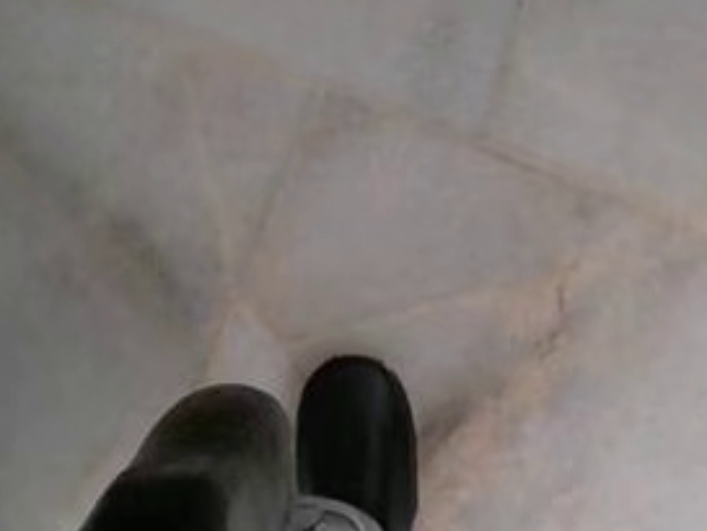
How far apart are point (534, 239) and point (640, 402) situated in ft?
0.397

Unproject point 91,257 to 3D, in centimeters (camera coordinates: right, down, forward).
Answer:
(-16.5, -0.4, 67.5)

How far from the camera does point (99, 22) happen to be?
694 millimetres

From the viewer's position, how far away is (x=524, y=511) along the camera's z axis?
633 mm

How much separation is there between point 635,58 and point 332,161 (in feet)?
0.665

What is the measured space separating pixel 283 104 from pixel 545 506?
0.988ft

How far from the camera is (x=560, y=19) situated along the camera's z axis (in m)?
0.672

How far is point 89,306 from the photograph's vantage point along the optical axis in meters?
0.671

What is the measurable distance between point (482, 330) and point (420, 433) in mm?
75

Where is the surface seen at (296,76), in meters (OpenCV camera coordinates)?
(-0.036, -0.119, 0.680)

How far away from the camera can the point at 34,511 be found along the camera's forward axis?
2.158 ft

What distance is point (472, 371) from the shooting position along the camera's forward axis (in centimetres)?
64.6

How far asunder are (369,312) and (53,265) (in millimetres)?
203

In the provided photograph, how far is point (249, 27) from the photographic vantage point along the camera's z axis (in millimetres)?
686

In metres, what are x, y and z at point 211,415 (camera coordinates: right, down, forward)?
(-0.012, 0.013, 0.091)

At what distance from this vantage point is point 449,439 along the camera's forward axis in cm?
64.2

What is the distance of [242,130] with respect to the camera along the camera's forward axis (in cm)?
67.8

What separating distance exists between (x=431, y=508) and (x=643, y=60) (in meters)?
0.312
